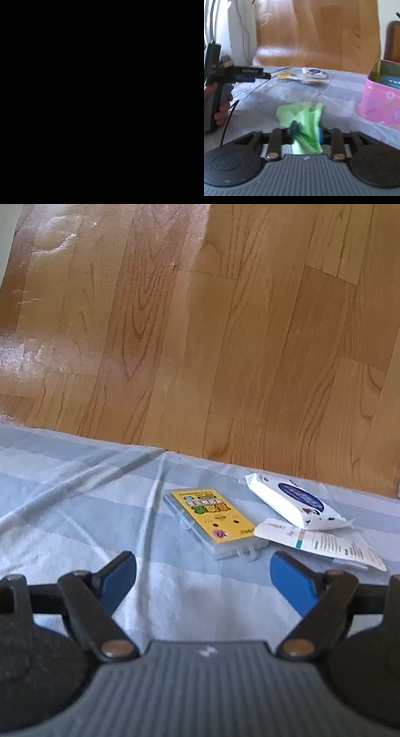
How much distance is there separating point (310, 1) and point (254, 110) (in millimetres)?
534

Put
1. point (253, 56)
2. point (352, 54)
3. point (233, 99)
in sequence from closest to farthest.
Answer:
1. point (233, 99)
2. point (352, 54)
3. point (253, 56)

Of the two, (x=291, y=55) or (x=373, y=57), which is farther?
(x=291, y=55)

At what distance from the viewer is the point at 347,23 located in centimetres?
38.4

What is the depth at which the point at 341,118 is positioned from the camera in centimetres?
19.2

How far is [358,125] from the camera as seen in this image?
17.2cm

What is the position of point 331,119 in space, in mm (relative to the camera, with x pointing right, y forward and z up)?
(53, 194, -39)

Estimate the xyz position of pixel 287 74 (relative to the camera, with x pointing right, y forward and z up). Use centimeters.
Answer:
(-5.4, 40.9, 8.8)

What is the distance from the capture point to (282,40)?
1.952 ft

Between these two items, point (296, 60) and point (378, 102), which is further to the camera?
point (296, 60)

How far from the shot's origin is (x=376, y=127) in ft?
0.522

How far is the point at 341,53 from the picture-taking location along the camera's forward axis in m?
0.473

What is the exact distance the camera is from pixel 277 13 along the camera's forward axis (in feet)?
1.663

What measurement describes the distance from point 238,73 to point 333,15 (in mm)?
461

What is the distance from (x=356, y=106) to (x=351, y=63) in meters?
0.330

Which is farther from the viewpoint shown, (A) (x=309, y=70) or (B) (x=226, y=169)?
(A) (x=309, y=70)

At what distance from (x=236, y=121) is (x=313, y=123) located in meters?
0.173

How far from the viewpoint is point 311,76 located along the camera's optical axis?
0.362 meters

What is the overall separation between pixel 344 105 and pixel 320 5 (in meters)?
0.472

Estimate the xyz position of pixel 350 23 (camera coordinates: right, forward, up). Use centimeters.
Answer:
(20.8, 38.0, 32.3)

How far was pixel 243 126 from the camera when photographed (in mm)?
195

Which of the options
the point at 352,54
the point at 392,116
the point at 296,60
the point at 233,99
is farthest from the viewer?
the point at 296,60

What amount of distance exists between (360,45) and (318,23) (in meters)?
0.222
